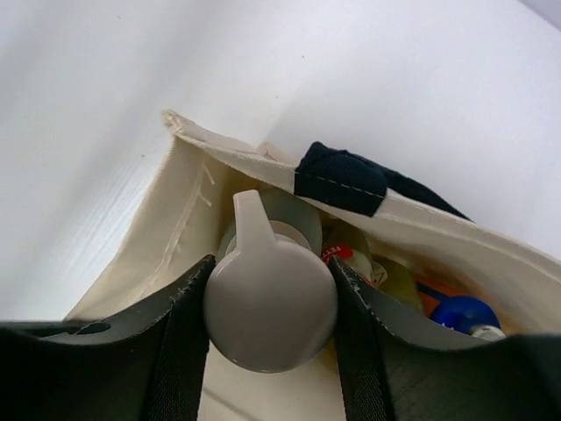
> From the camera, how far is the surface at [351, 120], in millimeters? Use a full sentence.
In this image, the depth of the surface at [351, 120] is roughly 388 mm.
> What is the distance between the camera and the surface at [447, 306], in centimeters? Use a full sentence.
The camera sees the surface at [447, 306] at a depth of 26.5 cm.
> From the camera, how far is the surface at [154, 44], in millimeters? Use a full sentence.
Relative to the camera, the surface at [154, 44] sits at a depth of 381 mm.
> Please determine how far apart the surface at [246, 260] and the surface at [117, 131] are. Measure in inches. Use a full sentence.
Measured in 3D, the distance from the surface at [246, 260] to the surface at [117, 131] is 13.2 in.
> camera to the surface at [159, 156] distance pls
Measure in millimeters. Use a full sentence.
Along the camera's viewing axis, the surface at [159, 156] is 383 mm out.
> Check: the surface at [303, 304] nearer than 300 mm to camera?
yes
